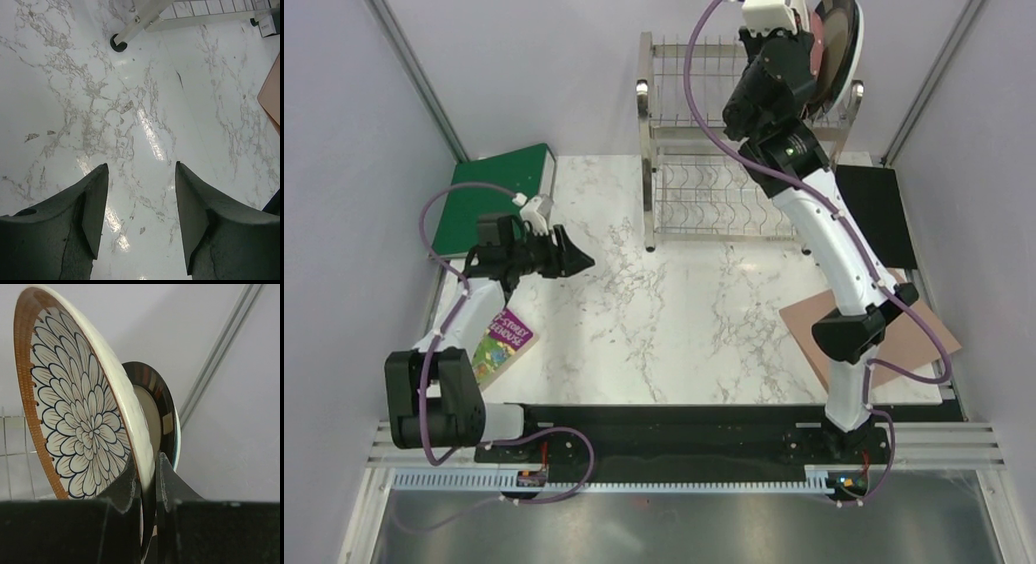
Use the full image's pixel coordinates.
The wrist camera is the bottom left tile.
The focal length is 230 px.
### Let me know the depth of the point at 193,480.
A: 16 in
B: 49 in
C: 84 in
D: 28 in
D

### How far back from the lens is the brown-and-white petal plate near 77,424?
A: 9 in
B: 13 in
A

### need distance the brown-and-white petal plate near 77,424 to the point at 197,457
A: 21 in
B: 39 in
A

### Is the point at 86,441 nearer to the camera than the point at 114,449, or the other way round?
A: the point at 86,441
B: the point at 114,449
B

### Need to know if the point at 197,457 is further from the camera than the point at 185,352.
A: Yes
B: No
A

### Which is nearer to the camera, would you say: the point at 186,425 or the point at 154,303?
A: the point at 186,425
B: the point at 154,303
B

### Give me the direct distance from the point at 193,480 to the point at 185,352.
A: 2 in
B: 4 in
C: 8 in
D: 16 in
D

### Calculate the distance from the point at 186,425 to the point at 114,449.
A: 22 in
B: 10 in
A

